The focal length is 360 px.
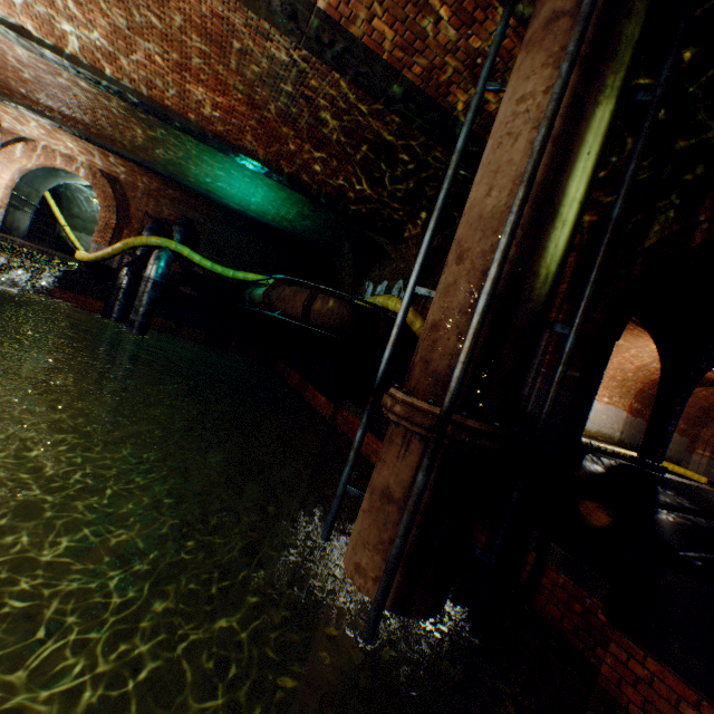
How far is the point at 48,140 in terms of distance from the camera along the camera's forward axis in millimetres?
13984

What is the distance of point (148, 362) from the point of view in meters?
15.2

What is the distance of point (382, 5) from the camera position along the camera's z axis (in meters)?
4.04

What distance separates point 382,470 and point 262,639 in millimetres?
1478

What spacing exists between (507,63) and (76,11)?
7282 mm

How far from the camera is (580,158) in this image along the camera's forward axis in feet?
9.49

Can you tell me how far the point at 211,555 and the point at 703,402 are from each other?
23.9 meters

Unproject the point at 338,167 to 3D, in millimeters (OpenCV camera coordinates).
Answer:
(-435, -4465, 8430)

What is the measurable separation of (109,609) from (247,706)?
3.26 m

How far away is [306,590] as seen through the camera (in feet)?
12.0

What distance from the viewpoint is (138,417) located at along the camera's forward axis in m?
14.6

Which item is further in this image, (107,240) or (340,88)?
(107,240)

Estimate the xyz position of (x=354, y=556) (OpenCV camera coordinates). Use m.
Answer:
(-0.03, 1.79, 3.21)

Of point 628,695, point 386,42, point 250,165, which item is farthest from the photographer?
point 250,165

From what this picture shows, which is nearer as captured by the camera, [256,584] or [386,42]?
[386,42]

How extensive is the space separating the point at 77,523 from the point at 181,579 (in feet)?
9.78

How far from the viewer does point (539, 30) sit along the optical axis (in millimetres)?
3098

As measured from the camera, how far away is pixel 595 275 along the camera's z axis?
3.10 metres

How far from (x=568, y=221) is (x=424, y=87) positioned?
3.29 meters

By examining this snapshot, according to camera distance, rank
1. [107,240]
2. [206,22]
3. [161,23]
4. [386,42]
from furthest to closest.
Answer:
1. [107,240]
2. [161,23]
3. [206,22]
4. [386,42]

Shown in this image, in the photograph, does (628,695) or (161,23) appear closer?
(628,695)

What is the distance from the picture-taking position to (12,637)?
5707mm

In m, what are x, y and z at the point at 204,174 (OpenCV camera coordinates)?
(-5.08, -6.08, 11.90)
